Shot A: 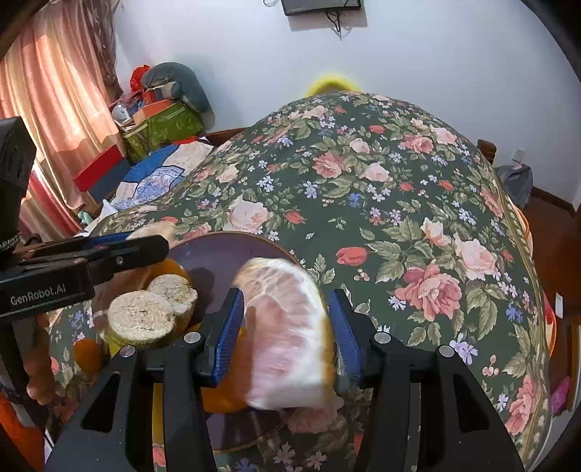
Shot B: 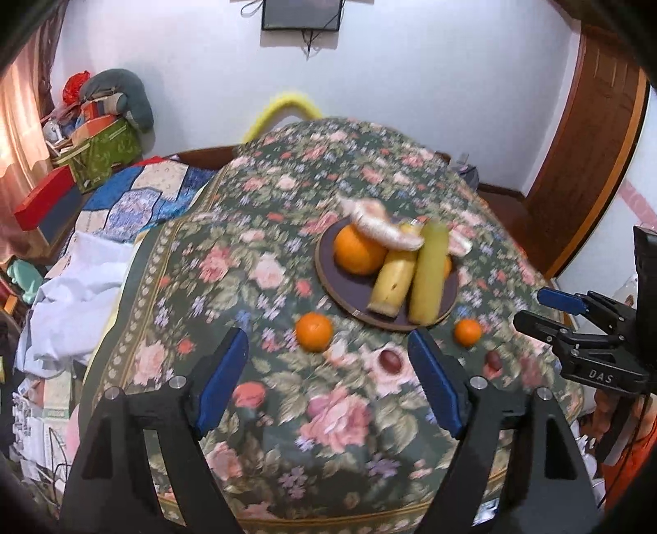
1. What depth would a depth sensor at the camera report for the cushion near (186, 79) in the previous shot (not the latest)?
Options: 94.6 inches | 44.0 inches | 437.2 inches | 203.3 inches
44.0 inches
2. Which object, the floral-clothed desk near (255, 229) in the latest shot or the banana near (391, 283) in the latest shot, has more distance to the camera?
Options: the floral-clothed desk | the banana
the floral-clothed desk
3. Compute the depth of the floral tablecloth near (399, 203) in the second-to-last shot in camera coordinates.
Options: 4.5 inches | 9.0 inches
9.0 inches
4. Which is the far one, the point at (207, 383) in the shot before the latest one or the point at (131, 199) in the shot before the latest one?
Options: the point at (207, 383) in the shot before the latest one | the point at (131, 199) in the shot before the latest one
the point at (131, 199) in the shot before the latest one
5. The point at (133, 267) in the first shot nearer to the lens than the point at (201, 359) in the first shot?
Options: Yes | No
No
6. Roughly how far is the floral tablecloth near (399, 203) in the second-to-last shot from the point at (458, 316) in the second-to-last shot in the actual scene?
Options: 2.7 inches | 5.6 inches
5.6 inches
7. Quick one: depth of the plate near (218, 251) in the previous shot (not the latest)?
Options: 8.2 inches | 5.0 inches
8.2 inches
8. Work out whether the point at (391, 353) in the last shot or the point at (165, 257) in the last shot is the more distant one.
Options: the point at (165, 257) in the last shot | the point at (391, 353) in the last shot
the point at (165, 257) in the last shot
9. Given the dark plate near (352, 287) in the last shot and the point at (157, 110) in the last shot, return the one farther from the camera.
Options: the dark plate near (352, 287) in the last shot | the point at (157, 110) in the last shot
the point at (157, 110) in the last shot
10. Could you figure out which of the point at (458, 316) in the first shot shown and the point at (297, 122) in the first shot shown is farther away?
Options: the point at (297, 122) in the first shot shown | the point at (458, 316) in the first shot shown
the point at (297, 122) in the first shot shown
